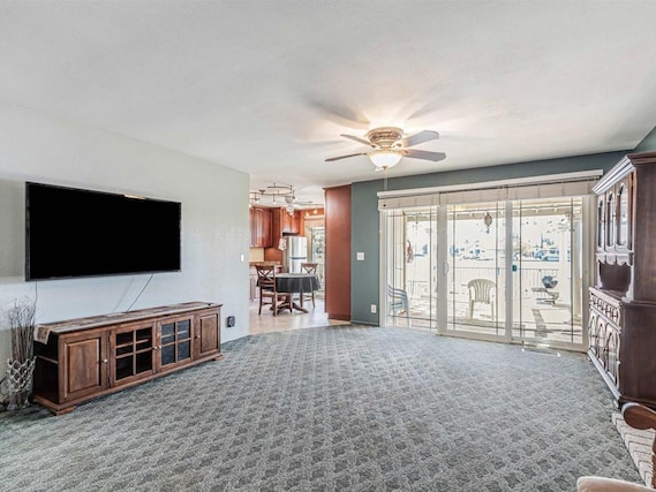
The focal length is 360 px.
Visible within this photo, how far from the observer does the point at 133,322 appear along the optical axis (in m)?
3.37

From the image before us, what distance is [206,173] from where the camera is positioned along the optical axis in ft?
16.0

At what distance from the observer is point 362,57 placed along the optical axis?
2.23m

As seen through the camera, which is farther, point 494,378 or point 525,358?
point 525,358

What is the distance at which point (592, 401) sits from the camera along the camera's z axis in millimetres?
3031

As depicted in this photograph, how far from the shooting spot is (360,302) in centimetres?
629

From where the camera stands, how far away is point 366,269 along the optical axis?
6221 mm

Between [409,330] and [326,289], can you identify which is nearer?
[409,330]

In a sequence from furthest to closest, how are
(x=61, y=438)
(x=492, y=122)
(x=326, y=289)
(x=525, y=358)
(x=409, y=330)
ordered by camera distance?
(x=326, y=289) → (x=409, y=330) → (x=525, y=358) → (x=492, y=122) → (x=61, y=438)

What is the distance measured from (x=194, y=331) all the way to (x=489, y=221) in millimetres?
4208

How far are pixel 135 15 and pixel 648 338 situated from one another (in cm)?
403

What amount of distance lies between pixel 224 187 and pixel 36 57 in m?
2.91

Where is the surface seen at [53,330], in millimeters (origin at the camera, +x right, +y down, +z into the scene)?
(-2213, 678, 2917)

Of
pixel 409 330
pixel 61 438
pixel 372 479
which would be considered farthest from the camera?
pixel 409 330

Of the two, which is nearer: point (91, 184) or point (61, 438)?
point (61, 438)

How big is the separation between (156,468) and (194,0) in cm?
257

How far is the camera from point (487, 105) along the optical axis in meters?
2.97

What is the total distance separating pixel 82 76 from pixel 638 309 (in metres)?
4.47

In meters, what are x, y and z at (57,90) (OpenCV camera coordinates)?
(-2.07, -1.19, 2.77)

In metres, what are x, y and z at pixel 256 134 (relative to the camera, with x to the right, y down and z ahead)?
(-0.73, -1.15, 3.70)

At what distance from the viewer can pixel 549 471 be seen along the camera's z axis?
2.09 meters

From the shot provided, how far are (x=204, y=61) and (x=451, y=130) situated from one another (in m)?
2.39

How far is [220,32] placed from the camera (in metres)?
2.01
